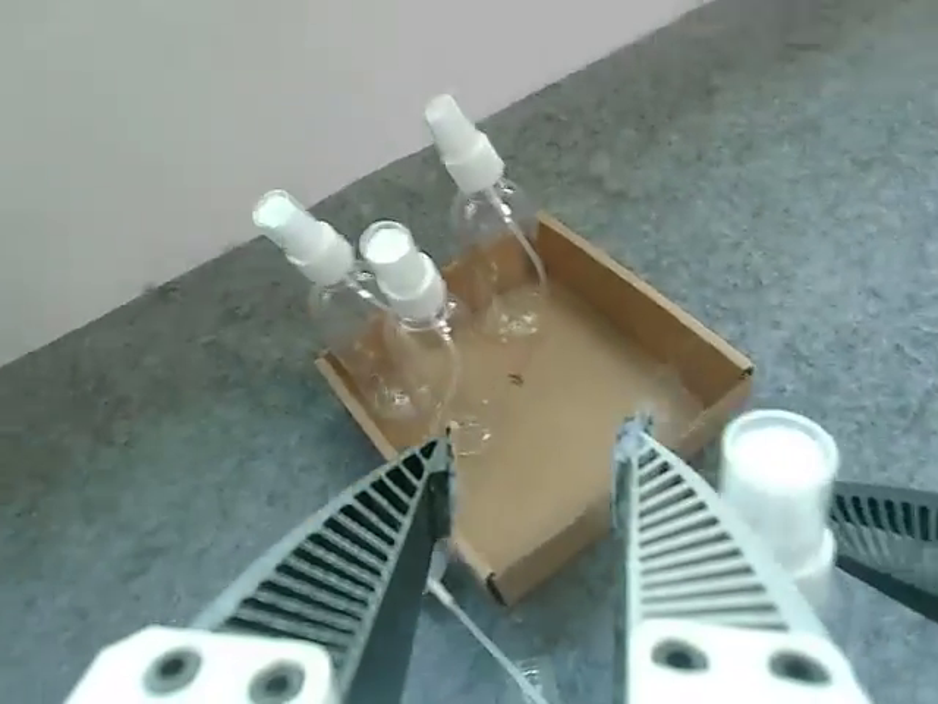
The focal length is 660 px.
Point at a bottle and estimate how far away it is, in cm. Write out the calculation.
Position in the image: (493, 213)
Edges: (452, 223), (532, 205)
Size in pixels = sqrt((532 - 452)^2 + (223 - 205)^2) = 82 px
True size ≈ 4.1 cm
Distance from the camera = focal length * true size / size in pixels = 660 * 4.1 / 82 = 33.0 cm
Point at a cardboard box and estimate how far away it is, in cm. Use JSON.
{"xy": [620, 351], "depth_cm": 35.7}
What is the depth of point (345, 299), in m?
0.293
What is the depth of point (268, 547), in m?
0.333
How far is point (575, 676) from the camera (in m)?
0.272
